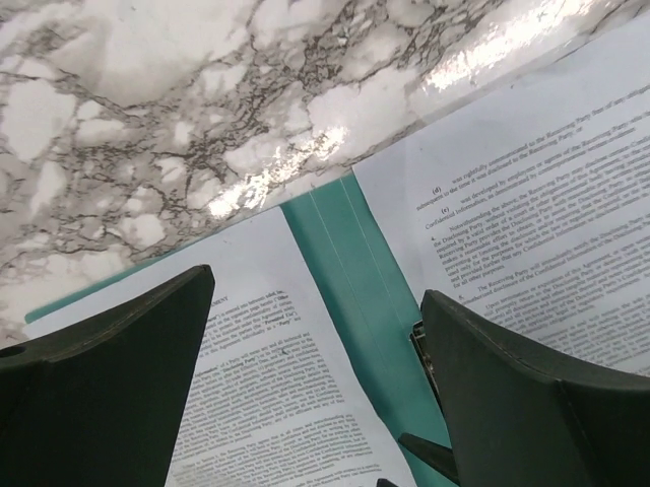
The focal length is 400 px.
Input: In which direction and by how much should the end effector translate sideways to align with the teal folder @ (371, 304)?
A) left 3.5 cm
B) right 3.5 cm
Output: B) right 3.5 cm
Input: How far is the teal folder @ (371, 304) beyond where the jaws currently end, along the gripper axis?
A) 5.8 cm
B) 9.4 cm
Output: A) 5.8 cm
